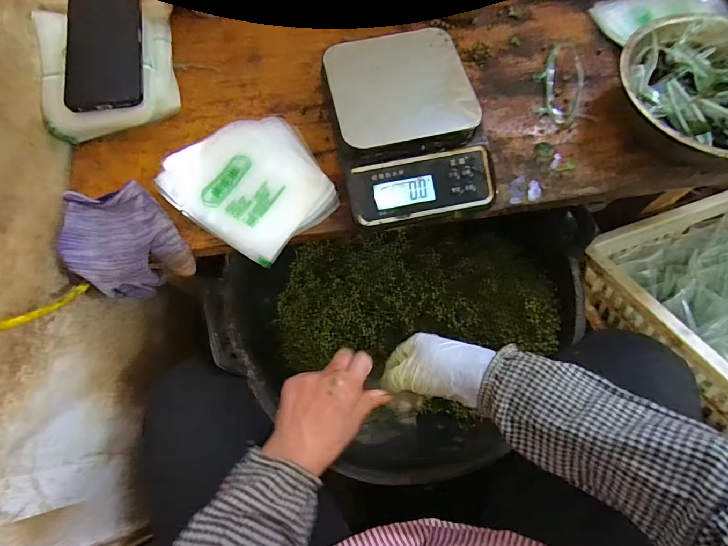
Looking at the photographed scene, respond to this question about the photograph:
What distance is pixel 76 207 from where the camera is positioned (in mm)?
403

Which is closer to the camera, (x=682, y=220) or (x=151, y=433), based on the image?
(x=151, y=433)

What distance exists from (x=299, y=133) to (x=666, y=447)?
429 millimetres

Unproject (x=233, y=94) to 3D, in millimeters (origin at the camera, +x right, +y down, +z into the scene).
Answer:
(-160, -219, 484)

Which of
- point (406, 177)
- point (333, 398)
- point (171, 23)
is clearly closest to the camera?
point (333, 398)

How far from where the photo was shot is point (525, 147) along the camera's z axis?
44.6 cm

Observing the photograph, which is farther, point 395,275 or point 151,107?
point 395,275

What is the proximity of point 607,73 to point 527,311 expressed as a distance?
1.006ft

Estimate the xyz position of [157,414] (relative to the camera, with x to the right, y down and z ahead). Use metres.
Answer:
(-0.230, 0.158, 0.440)

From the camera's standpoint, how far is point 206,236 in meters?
0.408

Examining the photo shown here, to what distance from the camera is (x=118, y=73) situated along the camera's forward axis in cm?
42.7

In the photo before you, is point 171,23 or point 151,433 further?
point 171,23

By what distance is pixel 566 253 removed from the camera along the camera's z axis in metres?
0.513

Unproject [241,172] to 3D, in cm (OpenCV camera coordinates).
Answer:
(-13.0, -10.6, 42.0)

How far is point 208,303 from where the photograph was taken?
45.2cm

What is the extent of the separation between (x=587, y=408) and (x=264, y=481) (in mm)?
253

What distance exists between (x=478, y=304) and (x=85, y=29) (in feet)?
1.920

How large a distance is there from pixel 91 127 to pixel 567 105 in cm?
54.0

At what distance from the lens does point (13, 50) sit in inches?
15.75

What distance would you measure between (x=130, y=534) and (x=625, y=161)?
2.234 ft

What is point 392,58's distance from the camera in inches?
16.81

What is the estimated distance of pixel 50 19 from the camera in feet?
1.477

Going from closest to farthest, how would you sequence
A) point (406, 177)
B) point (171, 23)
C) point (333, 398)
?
point (333, 398) < point (406, 177) < point (171, 23)
